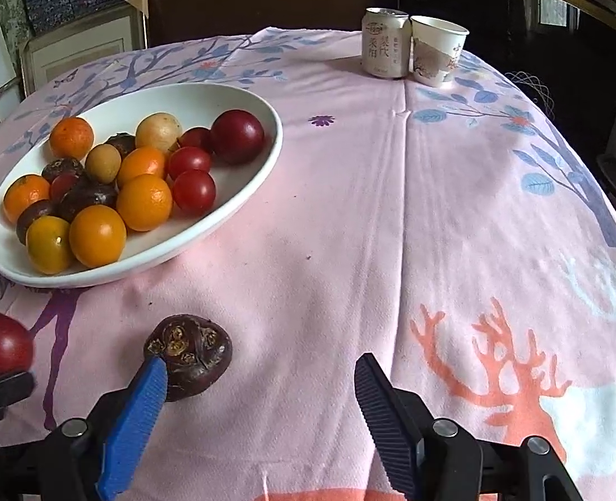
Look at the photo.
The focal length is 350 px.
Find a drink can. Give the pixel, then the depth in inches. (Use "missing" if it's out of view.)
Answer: (384, 42), 14.4 inches
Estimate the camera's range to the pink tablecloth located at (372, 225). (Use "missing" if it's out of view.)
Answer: 8.7 inches
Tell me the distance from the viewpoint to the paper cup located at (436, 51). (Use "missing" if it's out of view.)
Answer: 13.7 inches
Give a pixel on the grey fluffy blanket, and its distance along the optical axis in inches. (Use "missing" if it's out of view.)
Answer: missing
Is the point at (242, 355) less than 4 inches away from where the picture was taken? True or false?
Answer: False
